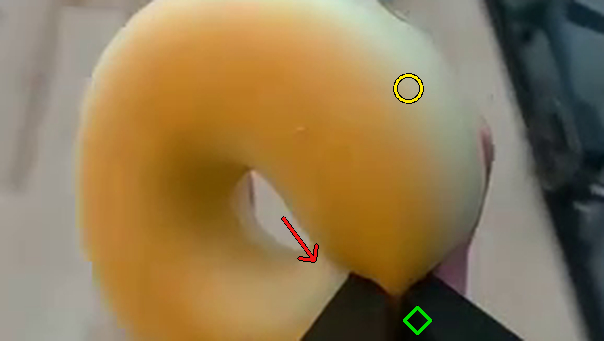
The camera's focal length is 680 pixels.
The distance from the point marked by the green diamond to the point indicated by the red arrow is 3 cm.
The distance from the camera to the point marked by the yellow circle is 9 cm.
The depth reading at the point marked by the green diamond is 9 cm.
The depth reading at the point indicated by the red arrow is 11 cm.
